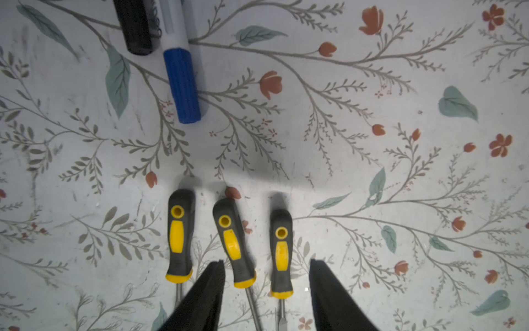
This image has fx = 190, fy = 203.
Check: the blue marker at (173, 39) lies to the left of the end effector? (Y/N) Y
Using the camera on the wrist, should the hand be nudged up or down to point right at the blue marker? up
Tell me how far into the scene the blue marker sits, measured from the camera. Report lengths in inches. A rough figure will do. 4 inches
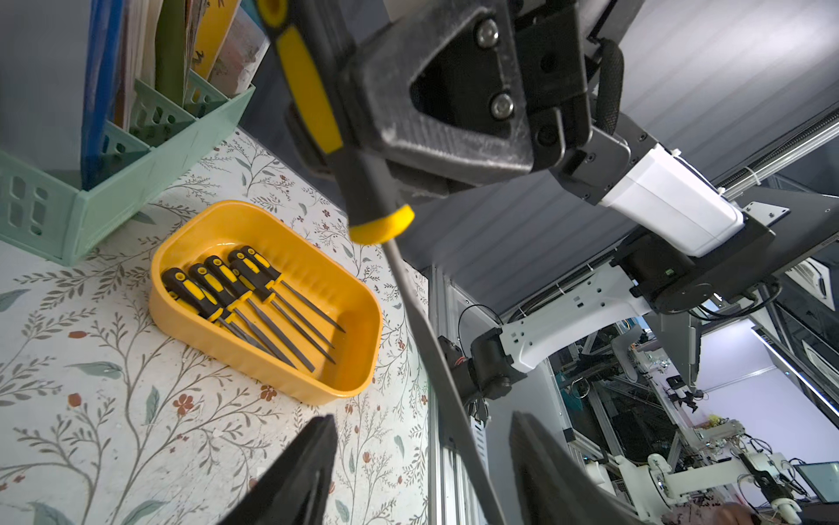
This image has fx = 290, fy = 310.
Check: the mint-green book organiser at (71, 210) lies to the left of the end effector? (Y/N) Y
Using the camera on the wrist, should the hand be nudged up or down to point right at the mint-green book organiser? up
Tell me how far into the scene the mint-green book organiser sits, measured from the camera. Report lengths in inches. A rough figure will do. 9 inches
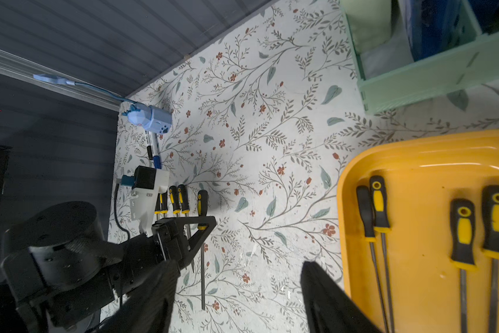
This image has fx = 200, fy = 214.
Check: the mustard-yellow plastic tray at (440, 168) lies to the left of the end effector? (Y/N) N
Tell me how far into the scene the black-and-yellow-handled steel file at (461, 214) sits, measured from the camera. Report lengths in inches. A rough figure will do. 8 inches
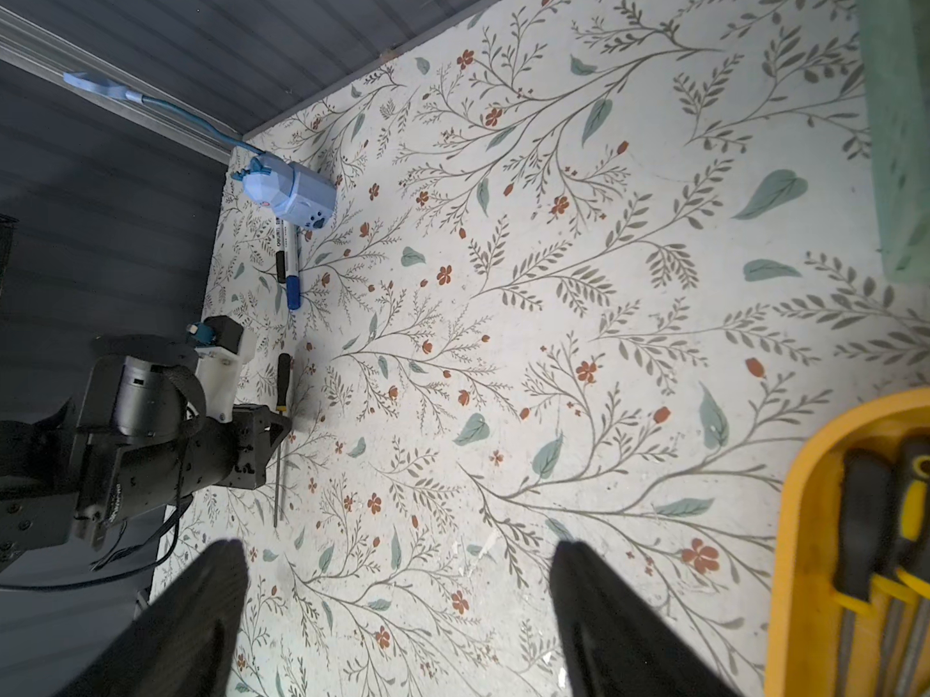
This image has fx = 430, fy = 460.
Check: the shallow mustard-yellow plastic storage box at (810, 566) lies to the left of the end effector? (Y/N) N
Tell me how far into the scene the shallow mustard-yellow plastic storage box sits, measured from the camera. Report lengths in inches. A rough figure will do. 7 inches
